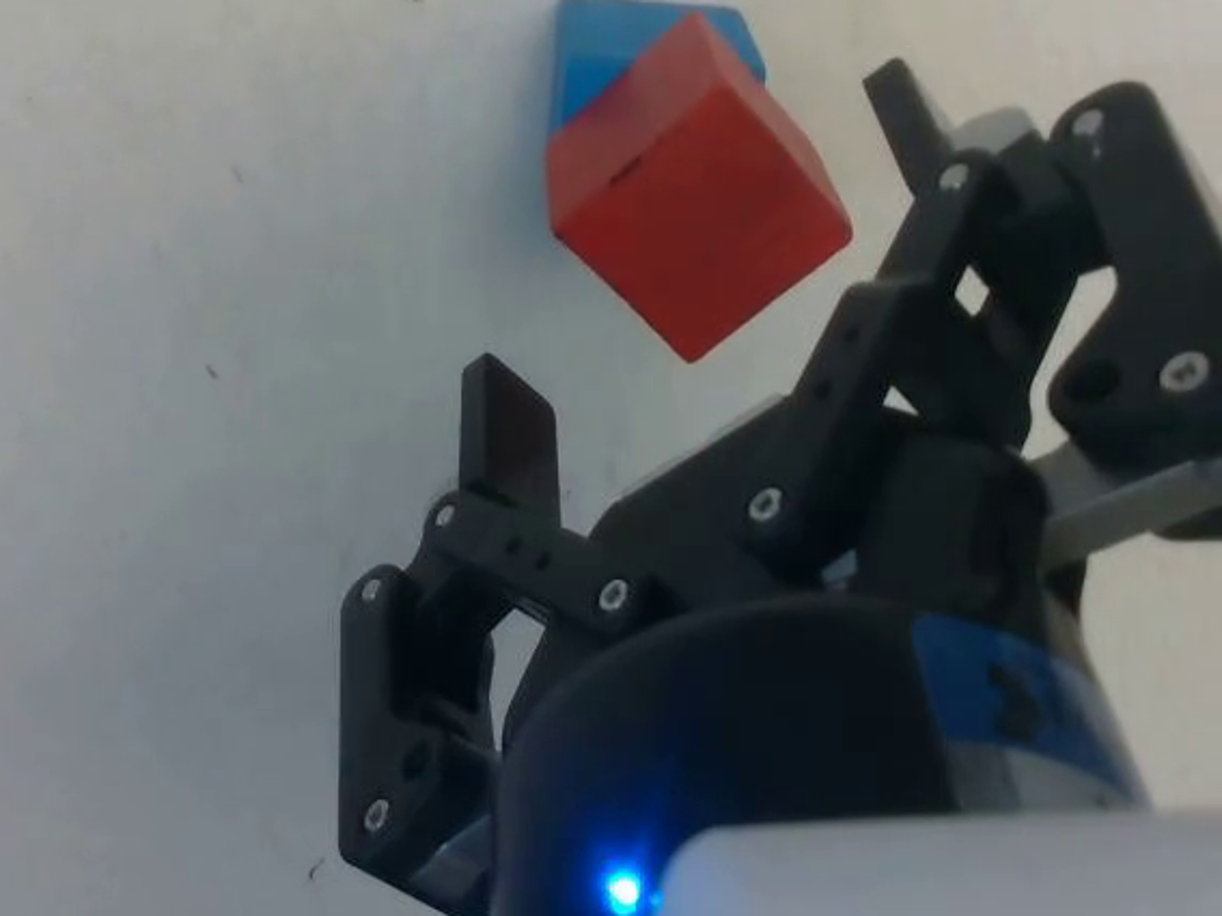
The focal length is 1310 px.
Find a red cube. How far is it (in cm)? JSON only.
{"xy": [692, 192], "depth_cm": 28.2}
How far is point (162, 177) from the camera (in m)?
0.39
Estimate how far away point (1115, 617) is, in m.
0.49
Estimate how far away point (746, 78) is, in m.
0.30
